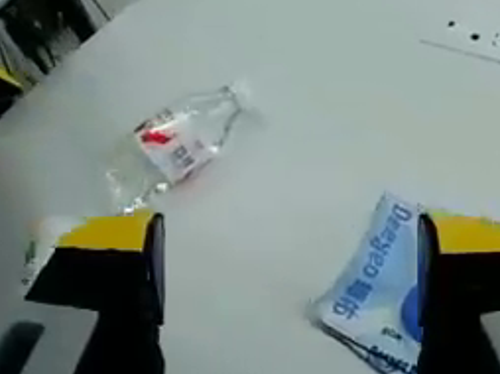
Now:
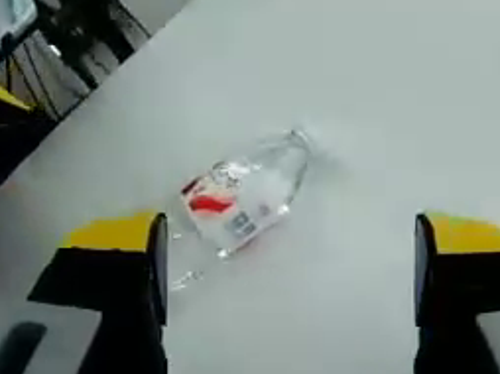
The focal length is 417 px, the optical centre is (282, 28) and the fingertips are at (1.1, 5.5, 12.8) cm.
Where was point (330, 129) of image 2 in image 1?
[260, 89]
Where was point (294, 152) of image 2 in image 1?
[226, 104]
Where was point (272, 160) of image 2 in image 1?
[207, 109]
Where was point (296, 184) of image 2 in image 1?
[226, 129]
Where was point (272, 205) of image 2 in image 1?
[206, 144]
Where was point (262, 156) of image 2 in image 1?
[199, 105]
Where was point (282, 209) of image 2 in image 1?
[214, 149]
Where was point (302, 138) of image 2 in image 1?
[233, 93]
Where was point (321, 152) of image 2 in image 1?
[250, 106]
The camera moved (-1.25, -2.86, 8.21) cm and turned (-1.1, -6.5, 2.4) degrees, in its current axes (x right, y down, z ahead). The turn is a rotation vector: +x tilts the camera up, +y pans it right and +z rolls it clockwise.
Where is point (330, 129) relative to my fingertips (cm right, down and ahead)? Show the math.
In image 1: (260, 89)
Lens distortion: small
Without the rotation = (260, 89) rotated by (1.1, 6.5, -2.4) degrees = (310, 81)
Shift in y = 81 − 129 = -48 px
Pixels from centre = 81 − 28 = 53 px
Depth = (focal length × move down − pixels from centre × move ahead) / shift = (417 × (-2.86) − 53 × 8.21) / (-48) = (-1192.62 − 435.13) / (-48) = -1627.75 / (-48) = 33.9 cm
Right of the camera ≈ 4.1 cm
Down from the camera ≈ 8.4 cm
Offset = (right, down, depth) − fingertips = (4.1, 8.4, 33.9) − (1.1, 5.5, 12.8) = (3.0, 2.9, 21.1) cm
Between the fingers? no
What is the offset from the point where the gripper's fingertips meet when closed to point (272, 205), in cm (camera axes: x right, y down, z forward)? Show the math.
In image 1: (206, 144)
Lens distortion: too large to triangulate
Depth ≈ 27.2 cm
Right of the camera ≈ -0.7 cm
Down from the camera ≈ 12.4 cm
Offset = (right, down, depth) − fingertips = (-0.7, 12.4, 27.2) − (1.1, 5.5, 12.8) = (-1.8, 6.9, 14.4) cm
Between the fingers? no
